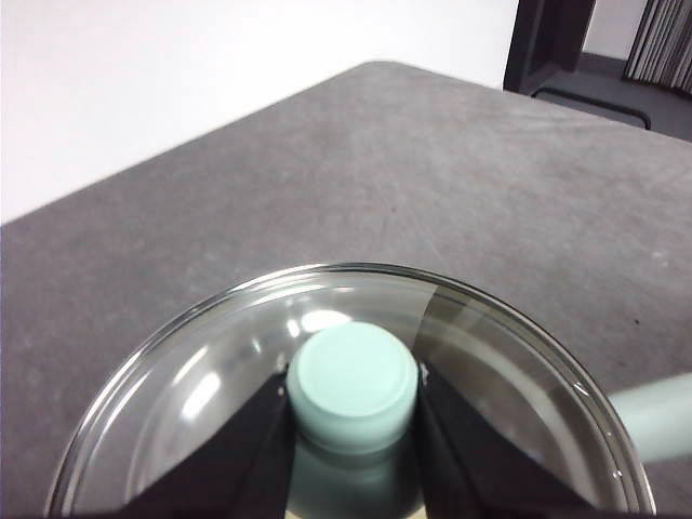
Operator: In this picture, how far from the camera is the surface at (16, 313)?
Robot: Looks like 0.401 metres.
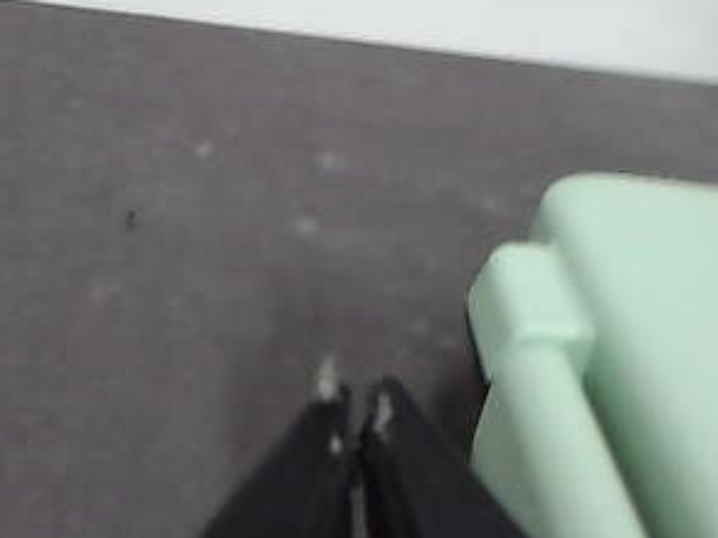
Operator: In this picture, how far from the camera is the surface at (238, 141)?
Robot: Looks like 0.558 metres.
